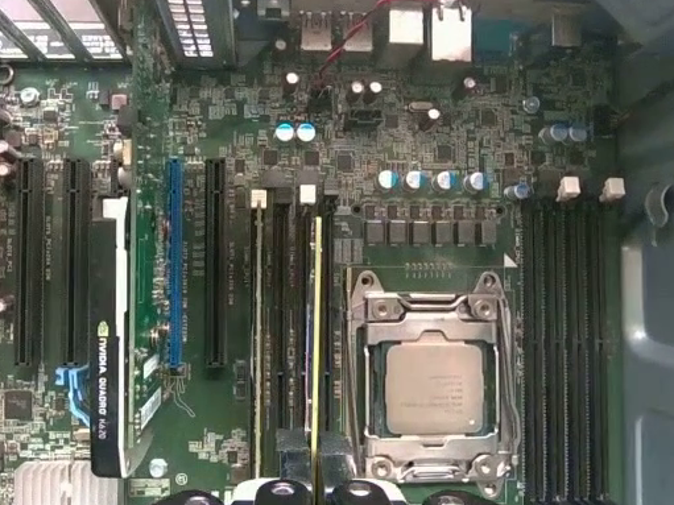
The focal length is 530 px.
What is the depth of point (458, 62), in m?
0.212
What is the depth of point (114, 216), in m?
0.168
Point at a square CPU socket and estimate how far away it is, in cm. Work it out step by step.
Pixel: (433, 379)
Edges: (385, 388), (483, 388)
Size in pixels = 483 − 385 = 98 px
Physical size ≈ 4.3 cm
Depth = focal length × physical size ÷ size in pixels = 530 × 4.3 ÷ 98 = 23.3 cm
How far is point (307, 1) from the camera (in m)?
0.213
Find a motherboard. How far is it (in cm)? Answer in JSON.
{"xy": [219, 260], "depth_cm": 22.8}
